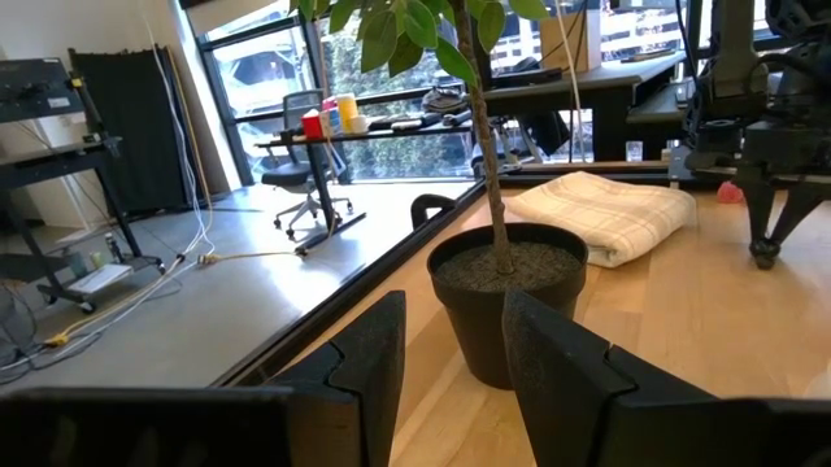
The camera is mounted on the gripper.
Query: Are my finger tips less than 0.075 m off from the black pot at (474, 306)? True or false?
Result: False.
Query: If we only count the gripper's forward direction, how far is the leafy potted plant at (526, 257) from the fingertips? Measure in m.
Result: 0.222 m.
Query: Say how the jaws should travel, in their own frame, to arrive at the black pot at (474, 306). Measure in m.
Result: Right 0.027 m; down 0.086 m; forward 0.155 m.
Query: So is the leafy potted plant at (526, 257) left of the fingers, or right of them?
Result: Right.
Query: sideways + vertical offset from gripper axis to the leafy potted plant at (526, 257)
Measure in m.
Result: Right 0.077 m; down 0.078 m.
